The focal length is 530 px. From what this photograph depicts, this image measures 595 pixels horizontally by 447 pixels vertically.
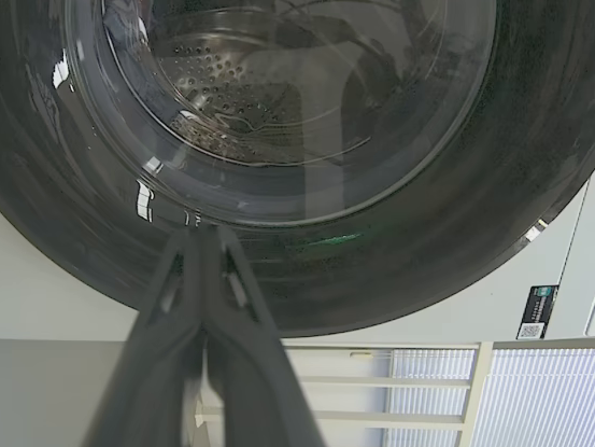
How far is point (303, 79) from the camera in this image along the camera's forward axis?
0.381 m

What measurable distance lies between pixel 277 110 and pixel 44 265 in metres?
0.246

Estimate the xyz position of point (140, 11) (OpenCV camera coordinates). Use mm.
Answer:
(-111, -149, 345)

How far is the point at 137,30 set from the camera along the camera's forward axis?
1.152 feet

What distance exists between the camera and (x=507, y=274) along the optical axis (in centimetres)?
45.5

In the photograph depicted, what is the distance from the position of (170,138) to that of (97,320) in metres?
0.197

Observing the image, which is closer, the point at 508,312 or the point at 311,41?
the point at 311,41

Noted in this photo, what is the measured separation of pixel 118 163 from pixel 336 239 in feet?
0.569

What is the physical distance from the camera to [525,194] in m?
0.371

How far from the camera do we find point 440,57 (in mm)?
362

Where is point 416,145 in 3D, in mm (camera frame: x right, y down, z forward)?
(83, -56, 388)

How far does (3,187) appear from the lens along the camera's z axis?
356 mm

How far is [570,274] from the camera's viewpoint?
454 mm

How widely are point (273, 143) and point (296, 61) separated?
2.63 inches

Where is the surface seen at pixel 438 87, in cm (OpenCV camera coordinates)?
(9.5, -9.3, 37.1)

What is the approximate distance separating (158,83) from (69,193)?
105mm

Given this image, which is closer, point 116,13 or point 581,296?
point 116,13

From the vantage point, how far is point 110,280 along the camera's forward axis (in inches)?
15.92

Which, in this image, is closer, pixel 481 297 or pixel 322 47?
pixel 322 47

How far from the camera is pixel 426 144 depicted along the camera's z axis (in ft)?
1.261

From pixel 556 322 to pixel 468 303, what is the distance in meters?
0.075
